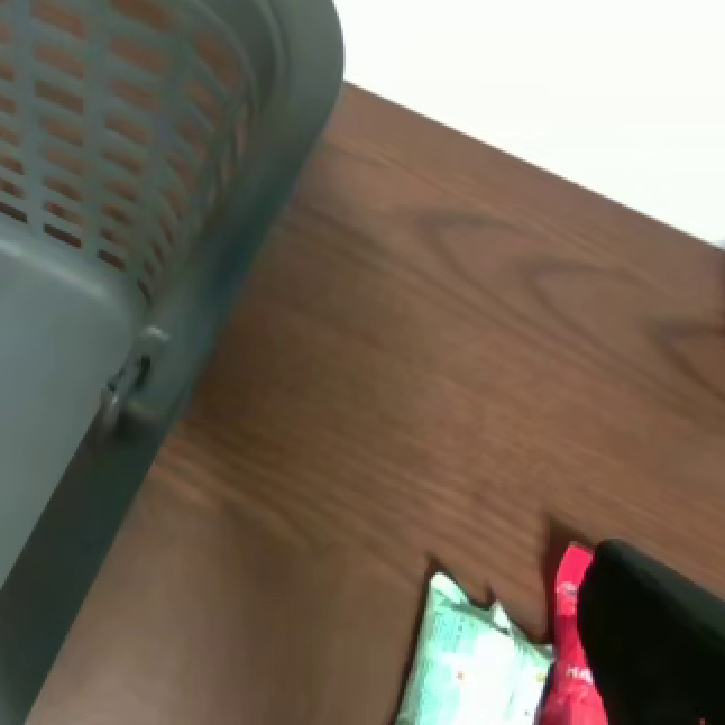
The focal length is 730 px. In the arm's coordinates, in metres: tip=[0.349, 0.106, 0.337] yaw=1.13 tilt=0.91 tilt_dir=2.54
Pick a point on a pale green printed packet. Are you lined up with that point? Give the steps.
Pale green printed packet: pixel (479, 667)
Going straight down, the gripper lands at: (135, 637)
Gap right in the picture ≈ 0.191 m
Gap up in the picture ≈ -0.013 m
Picture right, in the arm's axes = (cos(yaw), sin(yaw)) = (cos(1.13), sin(1.13)) = (0.427, 0.904)
Picture up, in the arm's axes = (-sin(yaw), cos(yaw)) = (-0.904, 0.427)
Move = gap right × picture right + gap up × picture up = 0.191 × (0.427, 0.904) + (-0.013) × (-0.904, 0.427) = (0.093, 0.167) m
Target = tip + move = (0.349, 0.106) + (0.093, 0.167) = (0.442, 0.273) m
Length of the move = √(0.093² + 0.167²) = 0.191 m
Lined up (within 0.02 m)? 0.191 ≥ 0.02, so no
